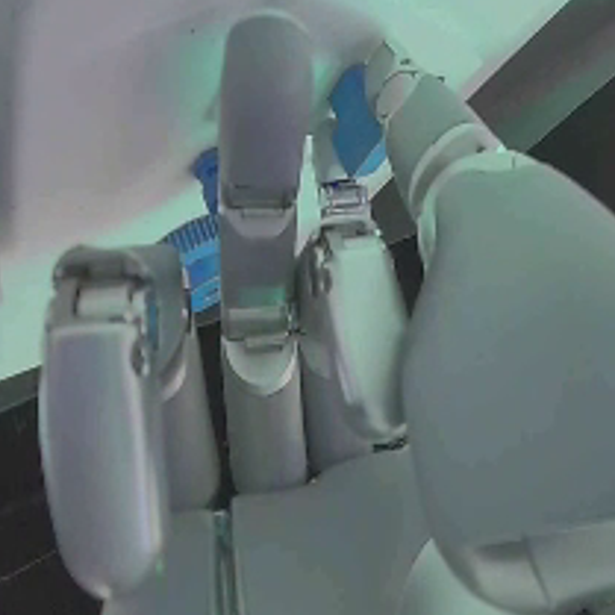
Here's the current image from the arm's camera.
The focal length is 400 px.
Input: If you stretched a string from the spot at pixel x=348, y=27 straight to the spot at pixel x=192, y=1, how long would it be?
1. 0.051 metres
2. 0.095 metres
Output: 1
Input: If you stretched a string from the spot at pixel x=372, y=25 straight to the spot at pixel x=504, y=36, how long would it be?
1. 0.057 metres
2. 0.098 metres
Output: 2
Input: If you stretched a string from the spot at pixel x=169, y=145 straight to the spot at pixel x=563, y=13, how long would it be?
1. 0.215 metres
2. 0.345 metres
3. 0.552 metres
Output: 1
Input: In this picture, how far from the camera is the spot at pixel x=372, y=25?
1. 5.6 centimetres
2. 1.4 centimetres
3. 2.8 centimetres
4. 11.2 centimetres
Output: 4
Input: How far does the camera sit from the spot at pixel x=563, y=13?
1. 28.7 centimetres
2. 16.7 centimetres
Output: 2
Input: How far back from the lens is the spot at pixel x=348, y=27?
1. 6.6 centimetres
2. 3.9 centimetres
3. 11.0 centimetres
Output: 3
